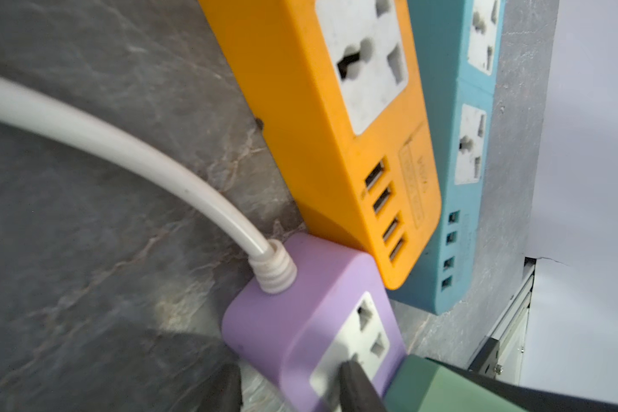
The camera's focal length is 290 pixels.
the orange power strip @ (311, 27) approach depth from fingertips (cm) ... 1.7
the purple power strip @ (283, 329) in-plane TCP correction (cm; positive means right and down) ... (+0.1, -2.4)
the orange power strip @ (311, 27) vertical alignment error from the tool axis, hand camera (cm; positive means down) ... -9.4
